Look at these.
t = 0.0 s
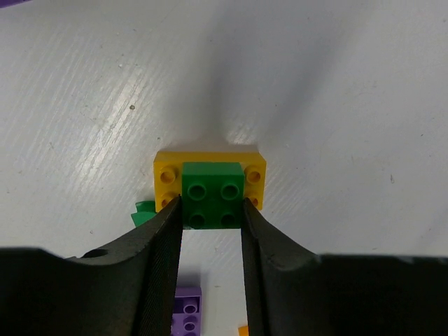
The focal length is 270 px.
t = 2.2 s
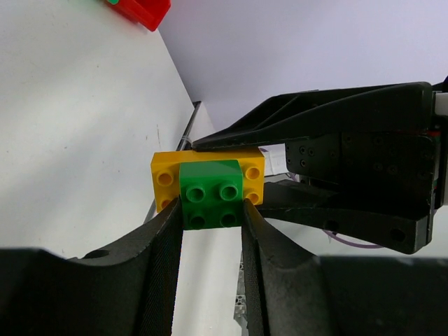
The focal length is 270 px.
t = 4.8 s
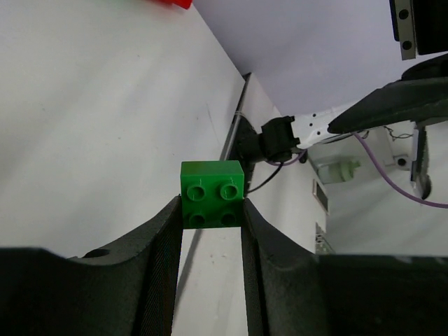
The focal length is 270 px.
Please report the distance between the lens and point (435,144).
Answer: Maybe 96.6 centimetres.
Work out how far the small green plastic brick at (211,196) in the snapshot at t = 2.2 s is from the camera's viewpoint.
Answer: Estimated at 14.0 centimetres.
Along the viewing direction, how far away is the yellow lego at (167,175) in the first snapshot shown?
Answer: Approximately 15.3 centimetres.
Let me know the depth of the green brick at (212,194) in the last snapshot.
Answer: Estimated at 13.9 centimetres.
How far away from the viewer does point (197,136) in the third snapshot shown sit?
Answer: It's roughly 54.1 centimetres from the lens.
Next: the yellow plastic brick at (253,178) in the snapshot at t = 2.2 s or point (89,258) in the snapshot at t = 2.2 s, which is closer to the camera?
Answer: It's point (89,258) in the snapshot at t = 2.2 s.
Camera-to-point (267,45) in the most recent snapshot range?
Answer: Approximately 72.6 centimetres.
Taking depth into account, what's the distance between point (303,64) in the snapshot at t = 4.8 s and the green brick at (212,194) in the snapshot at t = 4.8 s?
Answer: The distance is about 71.7 centimetres.
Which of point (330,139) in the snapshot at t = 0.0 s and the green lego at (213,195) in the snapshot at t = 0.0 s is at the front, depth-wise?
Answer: The green lego at (213,195) in the snapshot at t = 0.0 s.
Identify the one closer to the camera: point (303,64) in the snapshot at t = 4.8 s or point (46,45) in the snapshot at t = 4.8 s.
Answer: It's point (46,45) in the snapshot at t = 4.8 s.
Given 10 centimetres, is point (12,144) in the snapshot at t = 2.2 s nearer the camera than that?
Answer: No.
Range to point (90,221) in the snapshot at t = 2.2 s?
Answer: The depth is 39.1 centimetres.
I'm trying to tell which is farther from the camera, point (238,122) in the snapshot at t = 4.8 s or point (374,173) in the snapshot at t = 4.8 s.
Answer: Farther: point (374,173) in the snapshot at t = 4.8 s
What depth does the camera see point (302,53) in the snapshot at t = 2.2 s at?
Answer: Around 69.8 centimetres.
